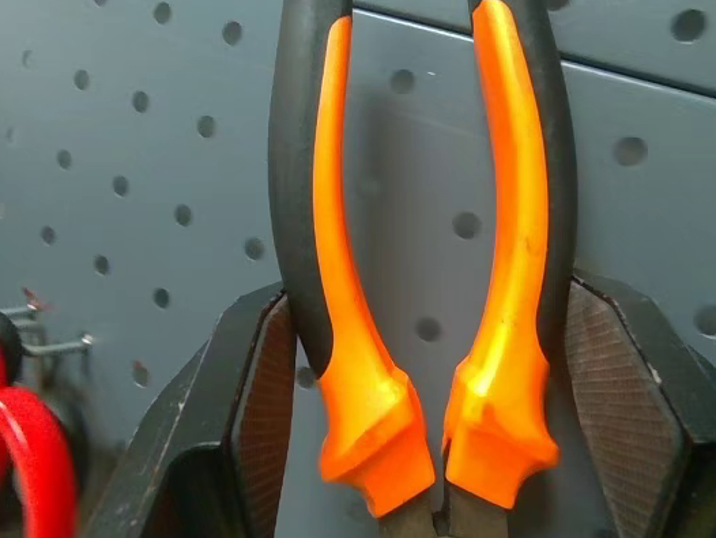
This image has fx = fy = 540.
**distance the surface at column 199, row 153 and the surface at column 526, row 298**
0.091 m

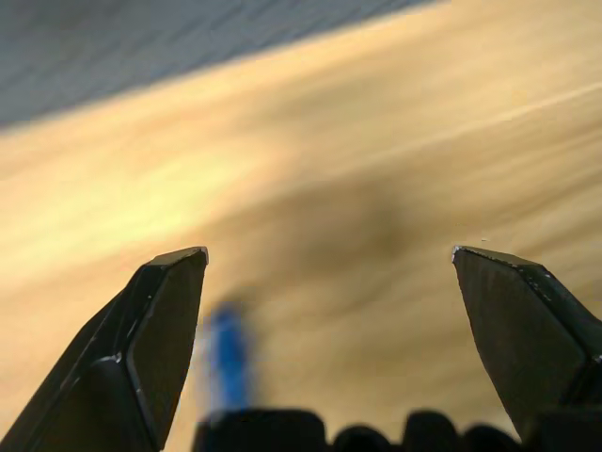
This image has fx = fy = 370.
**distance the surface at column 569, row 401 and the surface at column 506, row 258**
0.032 m

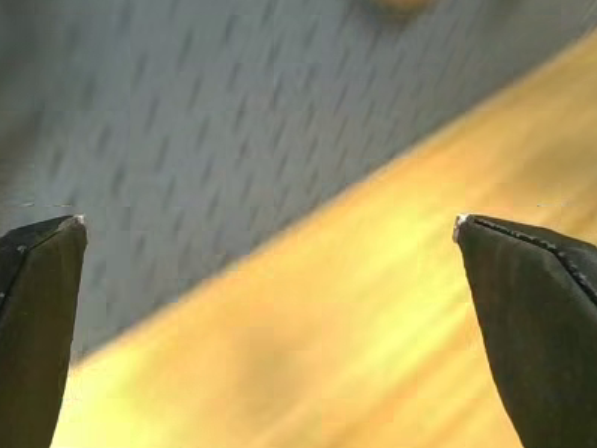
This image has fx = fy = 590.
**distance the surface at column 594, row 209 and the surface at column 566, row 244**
0.333 m

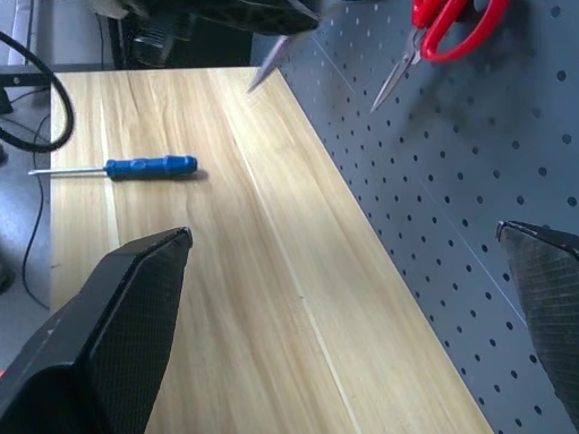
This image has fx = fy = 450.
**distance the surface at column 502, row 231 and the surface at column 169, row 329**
0.080 m

